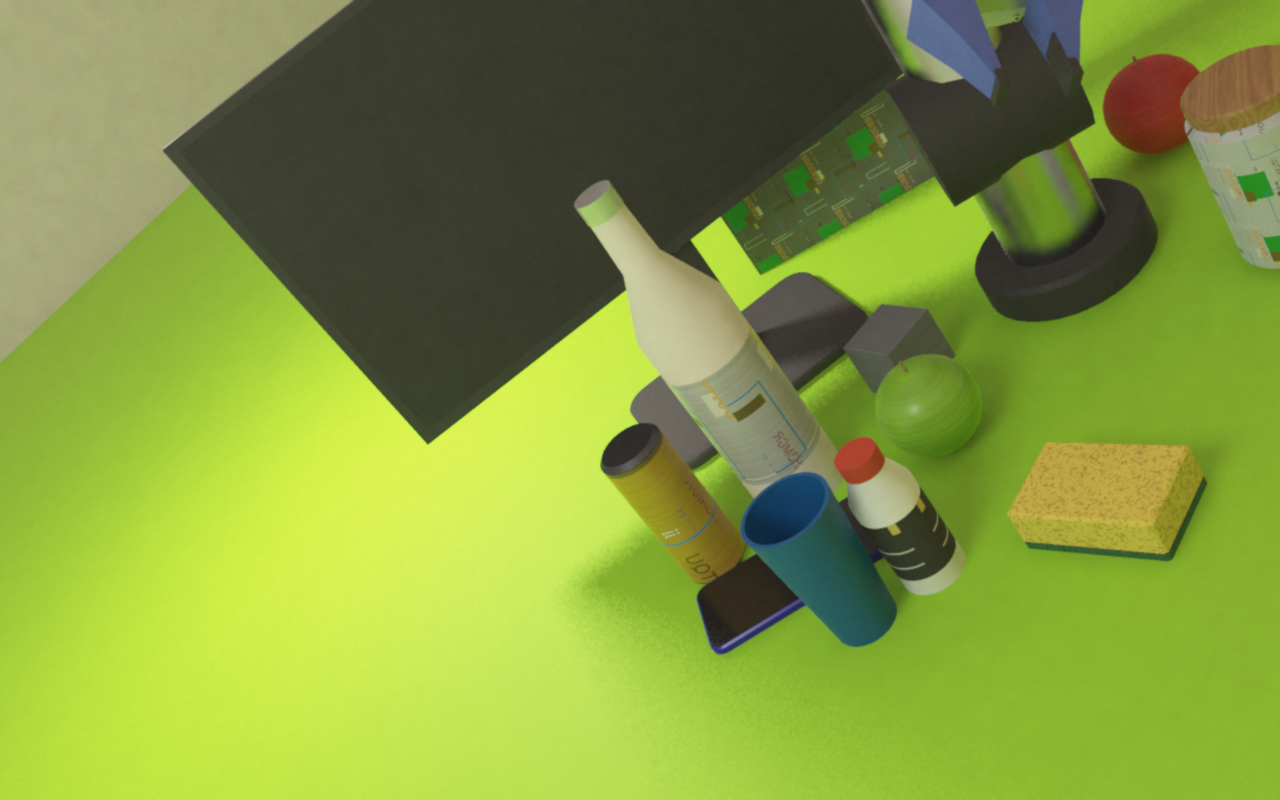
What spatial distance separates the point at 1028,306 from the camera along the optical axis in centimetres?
105.9

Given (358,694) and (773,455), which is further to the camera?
(358,694)

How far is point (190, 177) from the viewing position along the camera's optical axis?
1.058 meters

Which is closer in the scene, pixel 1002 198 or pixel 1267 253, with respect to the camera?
pixel 1267 253

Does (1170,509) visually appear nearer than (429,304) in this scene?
Yes

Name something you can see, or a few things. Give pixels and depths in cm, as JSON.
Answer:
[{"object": "bottle", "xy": [899, 518], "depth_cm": 88.3}, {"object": "cube", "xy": [894, 341], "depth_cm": 106.7}]

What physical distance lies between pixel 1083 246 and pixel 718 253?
50.6 centimetres

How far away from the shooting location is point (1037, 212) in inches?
40.57

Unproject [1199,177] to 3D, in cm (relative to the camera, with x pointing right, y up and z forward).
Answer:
(44.6, 17.7, 109.0)

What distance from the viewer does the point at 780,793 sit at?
86.6 centimetres

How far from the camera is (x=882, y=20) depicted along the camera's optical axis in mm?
991

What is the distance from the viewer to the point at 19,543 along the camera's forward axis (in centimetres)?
214.2

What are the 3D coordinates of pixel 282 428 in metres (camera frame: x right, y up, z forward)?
(-0.484, -0.039, 1.852)

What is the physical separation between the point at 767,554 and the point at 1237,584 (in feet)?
0.904

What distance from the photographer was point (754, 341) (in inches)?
39.63

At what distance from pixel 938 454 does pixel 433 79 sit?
1.605 ft

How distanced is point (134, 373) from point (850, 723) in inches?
76.74

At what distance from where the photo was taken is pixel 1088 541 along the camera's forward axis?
2.802 feet
